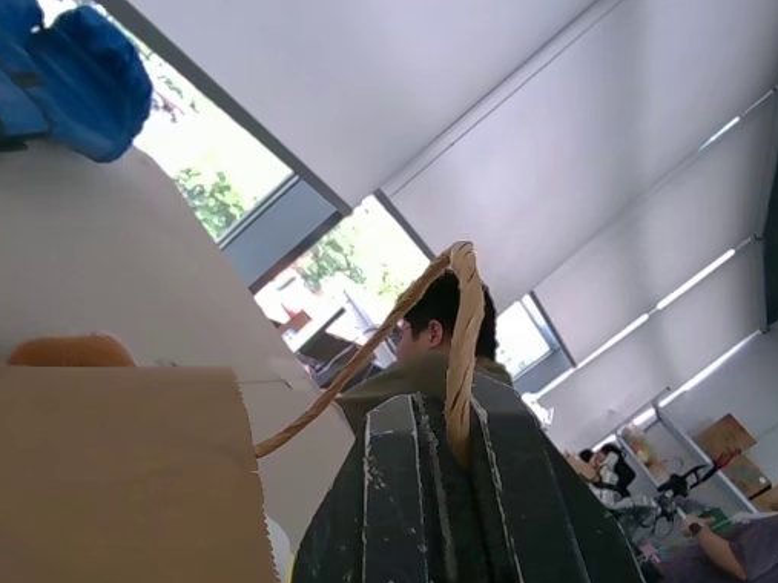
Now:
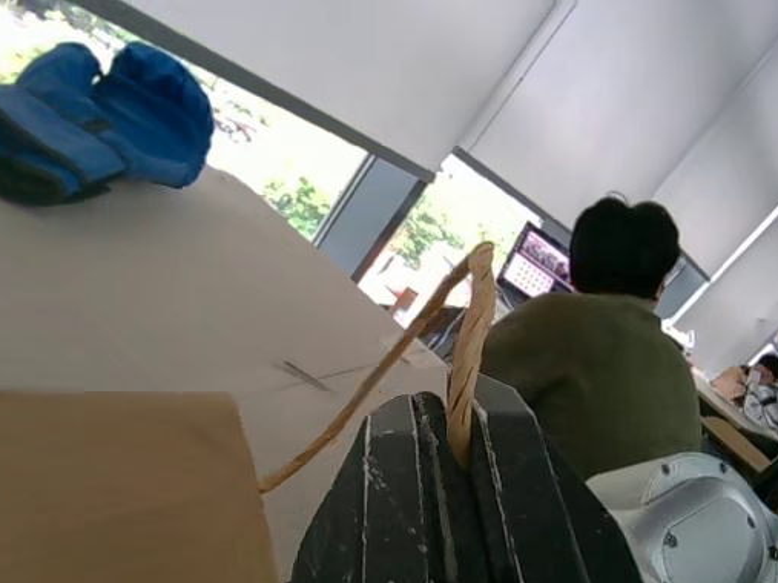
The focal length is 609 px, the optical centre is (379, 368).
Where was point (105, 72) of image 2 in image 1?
[46, 25]
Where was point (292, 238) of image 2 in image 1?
[202, 235]
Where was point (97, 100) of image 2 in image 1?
[31, 52]
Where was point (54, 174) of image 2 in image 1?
out of view
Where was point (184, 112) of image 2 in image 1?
[123, 90]
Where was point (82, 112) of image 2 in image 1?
[12, 60]
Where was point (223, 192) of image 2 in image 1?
[143, 175]
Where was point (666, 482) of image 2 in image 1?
hidden
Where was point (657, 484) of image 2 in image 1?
hidden
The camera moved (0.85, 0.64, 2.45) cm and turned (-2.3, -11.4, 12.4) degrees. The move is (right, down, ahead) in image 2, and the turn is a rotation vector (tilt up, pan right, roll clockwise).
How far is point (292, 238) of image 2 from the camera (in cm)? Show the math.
In image 1: (202, 235)
Lens distortion: small
Without the rotation = (202, 235) rotated by (2.3, 11.4, -12.4) degrees = (300, 242)
Shift in x = 300 - 292 = 8 px, too small to triangulate
Estimated depth ≈ 84.2 cm
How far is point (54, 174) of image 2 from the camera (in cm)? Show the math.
In image 1: out of view, so can't triangulate
Estimated depth ≈ 48.7 cm
